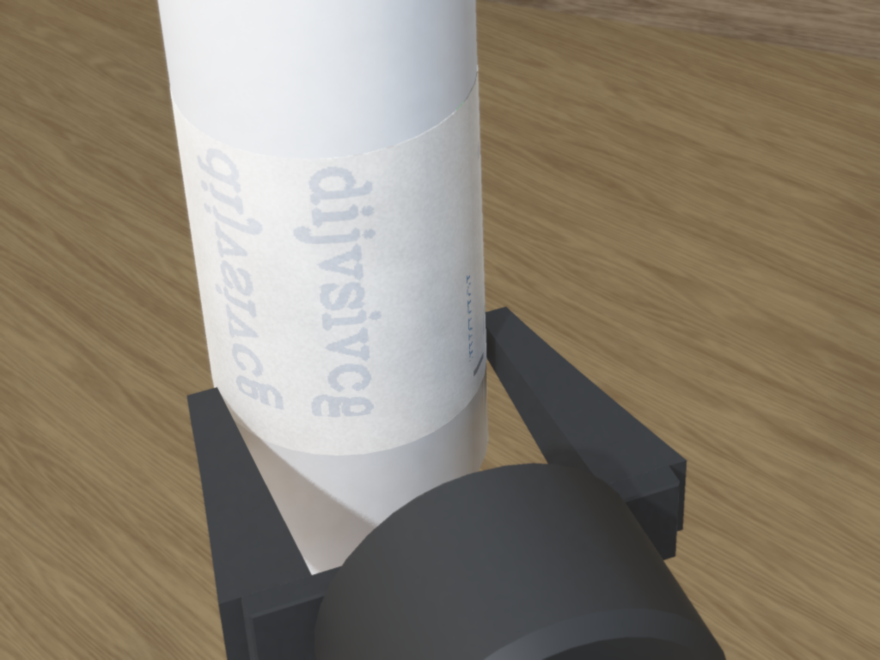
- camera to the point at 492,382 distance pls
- ~2.24 metres.
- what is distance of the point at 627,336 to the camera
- ~2.27 metres.
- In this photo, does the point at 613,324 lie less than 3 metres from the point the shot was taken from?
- Yes.
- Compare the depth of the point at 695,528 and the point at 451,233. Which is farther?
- The point at 695,528.
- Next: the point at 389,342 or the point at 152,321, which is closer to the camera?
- The point at 389,342.
